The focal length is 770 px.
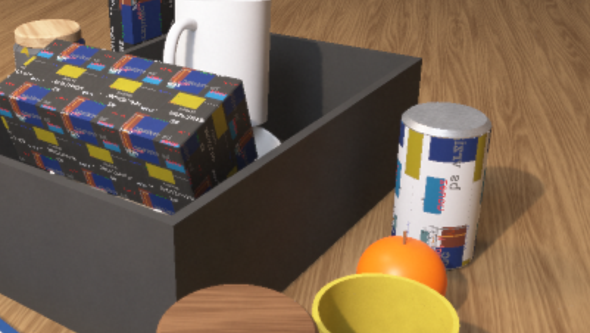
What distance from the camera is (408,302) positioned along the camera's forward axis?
470 millimetres

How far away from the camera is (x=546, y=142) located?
87.6cm

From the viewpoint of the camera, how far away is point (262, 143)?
68.9 centimetres

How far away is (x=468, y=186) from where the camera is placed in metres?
0.604

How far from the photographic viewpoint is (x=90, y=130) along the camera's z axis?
53.0 cm

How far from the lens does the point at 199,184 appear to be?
520mm

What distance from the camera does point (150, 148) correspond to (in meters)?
0.505

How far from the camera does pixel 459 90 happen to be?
40.07 inches
